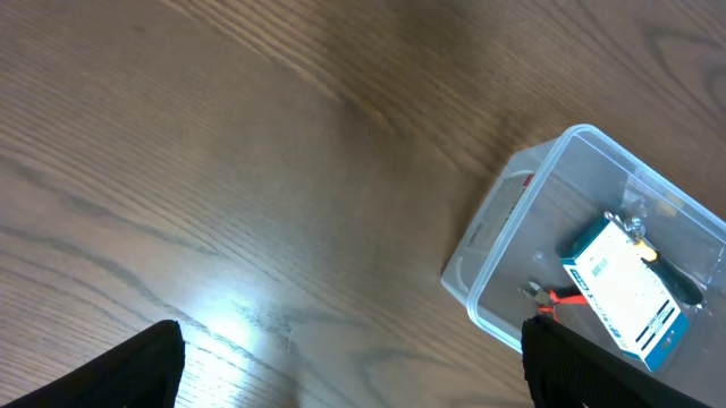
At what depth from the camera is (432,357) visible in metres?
0.374

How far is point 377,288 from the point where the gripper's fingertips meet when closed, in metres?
0.273

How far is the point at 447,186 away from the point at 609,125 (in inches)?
7.93

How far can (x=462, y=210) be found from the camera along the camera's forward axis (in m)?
0.377

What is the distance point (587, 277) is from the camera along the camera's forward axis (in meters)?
0.365

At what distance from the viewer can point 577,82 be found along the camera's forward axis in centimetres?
39.7

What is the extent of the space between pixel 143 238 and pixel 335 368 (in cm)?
21.6

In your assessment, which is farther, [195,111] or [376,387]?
[376,387]

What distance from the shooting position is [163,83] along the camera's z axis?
0.330 m

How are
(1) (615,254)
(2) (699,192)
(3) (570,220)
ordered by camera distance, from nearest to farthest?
(1) (615,254) → (3) (570,220) → (2) (699,192)

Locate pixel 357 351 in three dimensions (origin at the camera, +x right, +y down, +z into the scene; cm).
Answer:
(-0.7, 14.5, 36.2)

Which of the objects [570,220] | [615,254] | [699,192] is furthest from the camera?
[699,192]

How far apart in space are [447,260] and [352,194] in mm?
118

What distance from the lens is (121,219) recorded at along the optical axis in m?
0.326

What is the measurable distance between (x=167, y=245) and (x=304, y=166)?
5.66 inches

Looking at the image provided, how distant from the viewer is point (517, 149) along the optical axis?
1.269 feet

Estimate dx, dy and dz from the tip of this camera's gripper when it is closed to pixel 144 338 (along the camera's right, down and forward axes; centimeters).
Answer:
(-4.7, -0.5, -1.6)

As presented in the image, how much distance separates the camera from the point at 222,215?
1.115 feet

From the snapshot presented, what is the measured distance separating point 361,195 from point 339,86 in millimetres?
107

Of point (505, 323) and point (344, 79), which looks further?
point (505, 323)

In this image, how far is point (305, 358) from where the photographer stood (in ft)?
1.161

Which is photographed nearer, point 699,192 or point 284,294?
point 284,294

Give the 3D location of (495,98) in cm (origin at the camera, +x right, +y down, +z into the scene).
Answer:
(13.5, -11.0, 38.1)

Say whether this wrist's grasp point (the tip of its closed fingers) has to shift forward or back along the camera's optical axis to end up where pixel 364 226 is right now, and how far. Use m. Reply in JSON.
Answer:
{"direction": "forward", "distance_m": 0.266}

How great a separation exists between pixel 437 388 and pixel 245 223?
0.832 ft

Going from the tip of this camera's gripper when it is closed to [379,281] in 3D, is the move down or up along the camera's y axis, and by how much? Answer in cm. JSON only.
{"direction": "down", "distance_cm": 4.3}

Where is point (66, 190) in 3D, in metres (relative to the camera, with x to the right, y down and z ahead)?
(-0.261, -0.012, 0.319)
